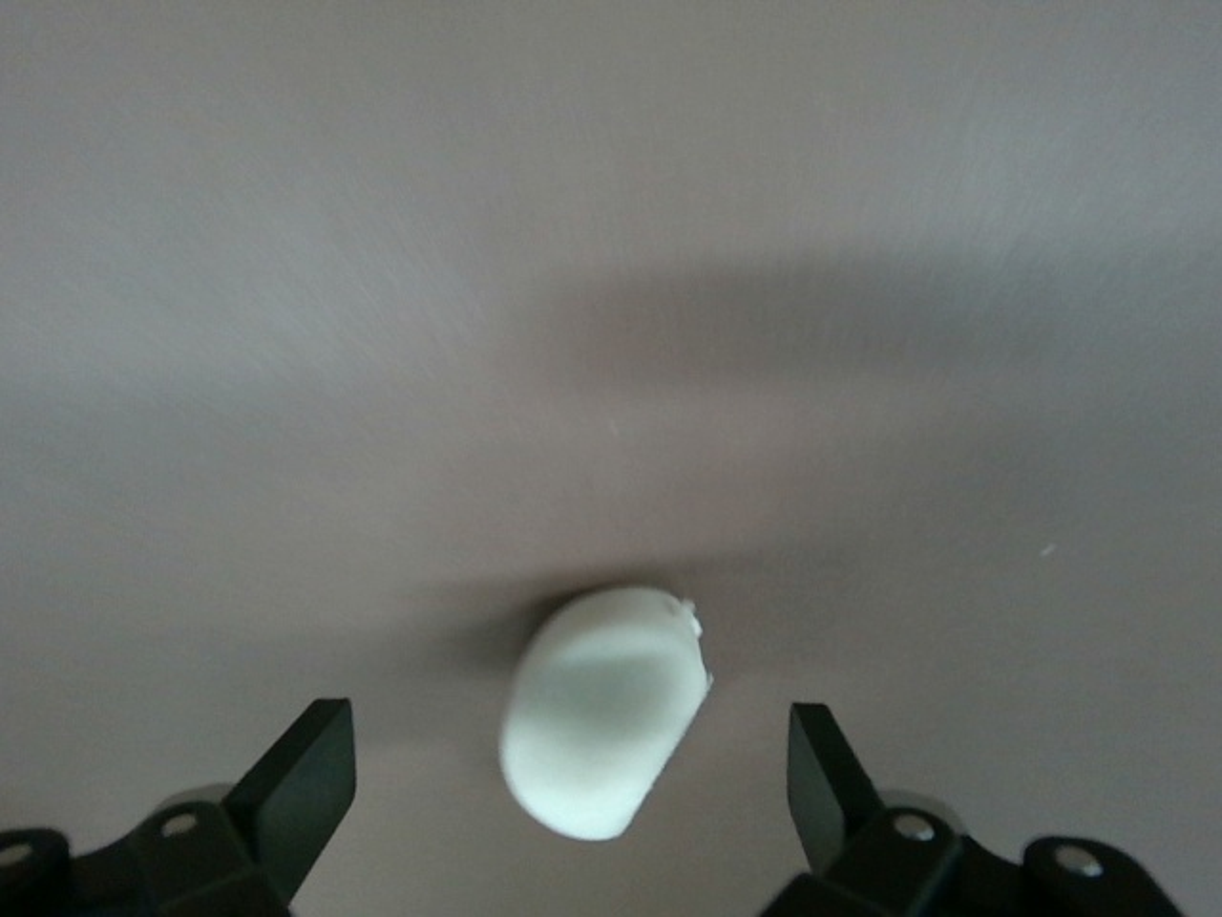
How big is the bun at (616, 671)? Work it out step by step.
Actual size ≈ 7.0 cm
Endpoints: (533, 817), (664, 590)
Apparent size = √((664 − 533)² + (817 − 590)²) = 262 px
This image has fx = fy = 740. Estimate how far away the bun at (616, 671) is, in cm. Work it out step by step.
Depth = focal length × actual size ÷ apparent size = 740 × 7.0 ÷ 262 = 19.8 cm
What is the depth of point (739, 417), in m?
0.208
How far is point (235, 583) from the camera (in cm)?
21.3
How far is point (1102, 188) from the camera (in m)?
0.197
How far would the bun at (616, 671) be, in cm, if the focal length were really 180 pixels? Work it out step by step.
Depth = focal length × actual size ÷ apparent size = 180 × 7.0 ÷ 262 = 4.8 cm
